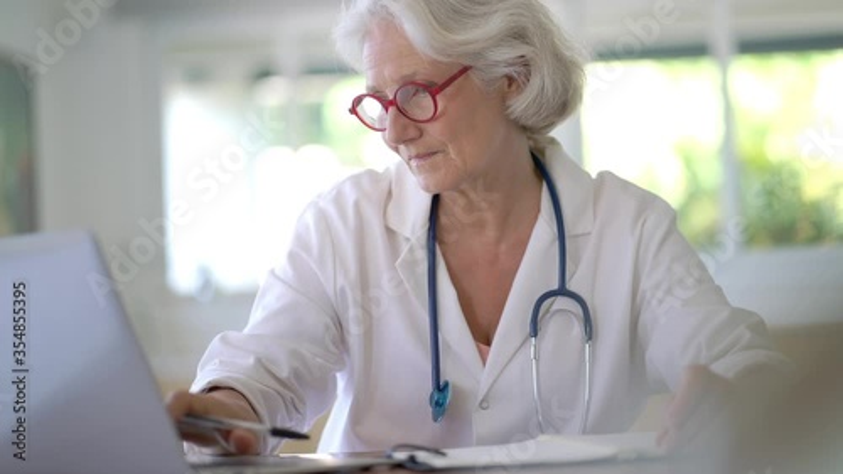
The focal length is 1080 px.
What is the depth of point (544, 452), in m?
1.094
